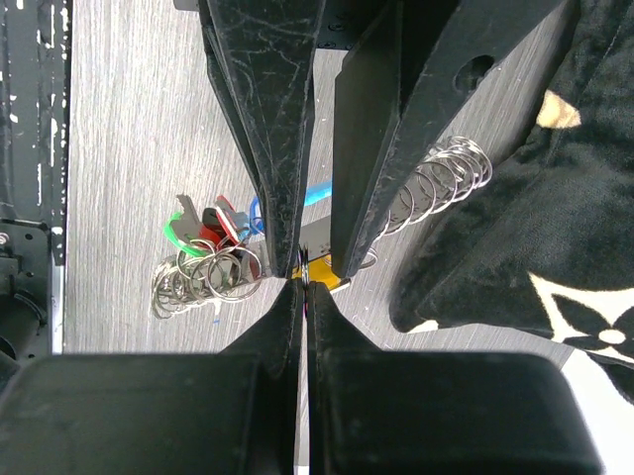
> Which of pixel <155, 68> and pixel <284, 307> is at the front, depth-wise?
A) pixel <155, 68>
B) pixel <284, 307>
B
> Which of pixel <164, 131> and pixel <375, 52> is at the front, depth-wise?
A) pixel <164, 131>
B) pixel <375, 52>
B
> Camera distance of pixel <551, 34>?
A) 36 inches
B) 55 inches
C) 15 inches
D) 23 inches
C
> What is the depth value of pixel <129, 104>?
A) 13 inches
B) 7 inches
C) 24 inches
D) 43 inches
A
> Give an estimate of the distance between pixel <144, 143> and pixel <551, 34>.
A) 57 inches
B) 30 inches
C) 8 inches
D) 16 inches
D
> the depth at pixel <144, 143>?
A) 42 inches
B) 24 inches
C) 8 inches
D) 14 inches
D
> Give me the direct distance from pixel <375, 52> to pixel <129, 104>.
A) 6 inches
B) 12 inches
B
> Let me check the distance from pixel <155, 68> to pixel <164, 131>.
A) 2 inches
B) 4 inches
A
